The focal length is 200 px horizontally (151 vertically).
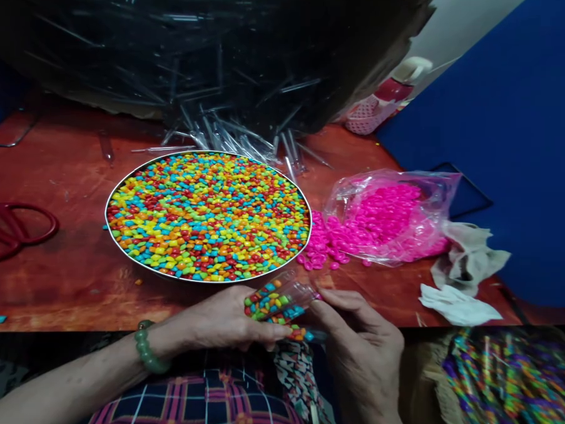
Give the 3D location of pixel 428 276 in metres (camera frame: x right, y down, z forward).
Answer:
(0.249, 0.153, 0.400)

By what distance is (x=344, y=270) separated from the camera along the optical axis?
1.134 feet

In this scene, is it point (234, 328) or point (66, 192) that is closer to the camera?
point (234, 328)

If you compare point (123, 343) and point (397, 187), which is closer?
point (123, 343)

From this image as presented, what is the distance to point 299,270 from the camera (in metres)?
0.315

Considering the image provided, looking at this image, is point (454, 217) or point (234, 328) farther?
point (454, 217)

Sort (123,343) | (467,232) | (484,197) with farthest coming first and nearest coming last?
(484,197) → (467,232) → (123,343)

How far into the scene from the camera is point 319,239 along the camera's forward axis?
34.7 centimetres

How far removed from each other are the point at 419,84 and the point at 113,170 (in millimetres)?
731

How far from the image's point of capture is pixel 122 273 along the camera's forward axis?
0.214m

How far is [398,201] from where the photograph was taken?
44.0 cm

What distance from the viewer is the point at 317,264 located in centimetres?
32.4

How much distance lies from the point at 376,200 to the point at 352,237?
0.133m

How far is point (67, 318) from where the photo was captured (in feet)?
0.554

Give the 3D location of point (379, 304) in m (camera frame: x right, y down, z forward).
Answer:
(0.143, 0.186, 0.328)

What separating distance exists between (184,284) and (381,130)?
73.7 cm

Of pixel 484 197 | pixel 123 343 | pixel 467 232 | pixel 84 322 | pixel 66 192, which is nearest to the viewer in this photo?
pixel 123 343

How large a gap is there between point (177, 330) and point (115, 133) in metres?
0.461

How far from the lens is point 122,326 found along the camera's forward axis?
184 mm

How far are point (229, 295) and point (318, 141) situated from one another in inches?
21.49

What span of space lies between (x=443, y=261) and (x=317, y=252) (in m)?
0.253

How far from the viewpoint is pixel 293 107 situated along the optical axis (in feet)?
1.593

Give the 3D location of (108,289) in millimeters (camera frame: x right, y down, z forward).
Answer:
(-214, 127, 199)
